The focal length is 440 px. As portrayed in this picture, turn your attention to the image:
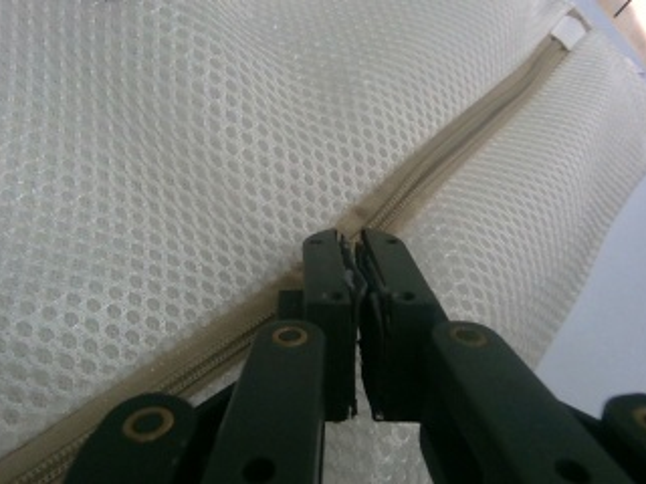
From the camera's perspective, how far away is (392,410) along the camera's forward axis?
0.077 metres

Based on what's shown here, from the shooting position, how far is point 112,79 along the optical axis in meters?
0.099

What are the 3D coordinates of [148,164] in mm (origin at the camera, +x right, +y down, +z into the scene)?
(-39, -17, 97)

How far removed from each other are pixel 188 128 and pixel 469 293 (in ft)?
0.261

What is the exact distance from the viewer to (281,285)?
0.313 ft

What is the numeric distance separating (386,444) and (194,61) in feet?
0.335

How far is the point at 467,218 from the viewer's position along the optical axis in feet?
0.405

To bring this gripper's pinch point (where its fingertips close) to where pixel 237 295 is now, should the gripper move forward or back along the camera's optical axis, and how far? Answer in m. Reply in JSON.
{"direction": "back", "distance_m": 0.020}

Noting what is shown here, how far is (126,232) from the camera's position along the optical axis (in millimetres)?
90

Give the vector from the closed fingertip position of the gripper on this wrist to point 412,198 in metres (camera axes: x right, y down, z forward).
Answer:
(0.018, -0.018, 0.007)

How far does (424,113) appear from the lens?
0.142 meters

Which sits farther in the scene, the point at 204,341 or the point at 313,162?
the point at 313,162

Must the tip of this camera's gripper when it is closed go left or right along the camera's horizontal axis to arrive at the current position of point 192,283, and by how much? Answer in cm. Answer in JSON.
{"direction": "left", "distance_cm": 3.3}

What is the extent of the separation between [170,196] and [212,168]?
1.2 centimetres

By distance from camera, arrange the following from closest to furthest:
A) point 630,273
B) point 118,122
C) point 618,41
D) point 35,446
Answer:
point 35,446
point 118,122
point 630,273
point 618,41

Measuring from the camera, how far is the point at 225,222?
9.8 centimetres

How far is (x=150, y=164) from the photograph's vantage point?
97 mm

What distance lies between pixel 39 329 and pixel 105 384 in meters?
0.015

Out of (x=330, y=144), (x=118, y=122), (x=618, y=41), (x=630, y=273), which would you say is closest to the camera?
(x=118, y=122)

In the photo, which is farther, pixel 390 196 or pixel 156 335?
pixel 390 196

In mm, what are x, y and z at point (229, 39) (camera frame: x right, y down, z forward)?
(-26, -57, 122)

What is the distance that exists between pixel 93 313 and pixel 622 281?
0.659ft

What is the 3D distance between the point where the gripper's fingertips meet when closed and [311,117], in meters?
0.043

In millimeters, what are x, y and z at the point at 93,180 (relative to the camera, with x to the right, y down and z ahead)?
(-48, -13, 90)

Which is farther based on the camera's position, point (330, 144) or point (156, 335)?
point (330, 144)

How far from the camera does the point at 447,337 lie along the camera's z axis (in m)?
0.069

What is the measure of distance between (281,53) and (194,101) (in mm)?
38
